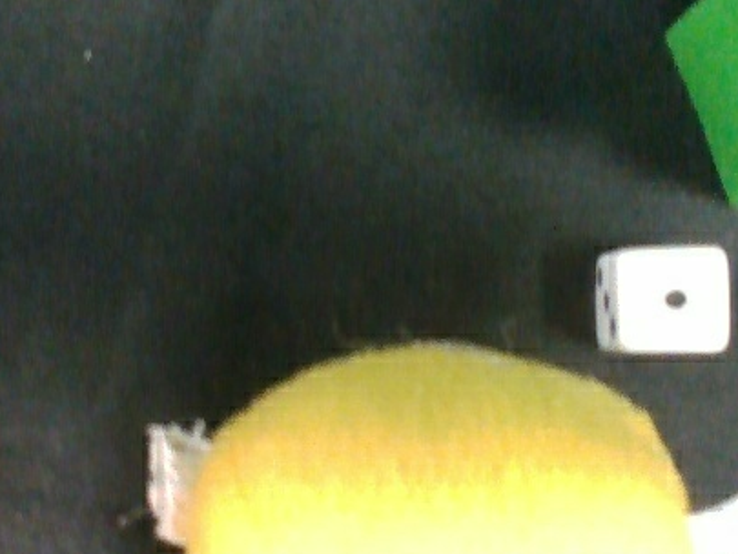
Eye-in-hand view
Operator: What depth would a depth sensor at the camera report for the yellow ball near (449,549)? I need it in centimeters.
Robot: 12.3 cm
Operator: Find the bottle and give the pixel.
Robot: There isn't a bottle in this view.
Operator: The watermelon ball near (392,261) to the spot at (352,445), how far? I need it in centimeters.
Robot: I can't find the watermelon ball in this picture.
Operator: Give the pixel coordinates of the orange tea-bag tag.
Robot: No orange tea-bag tag in view, so I can't say.
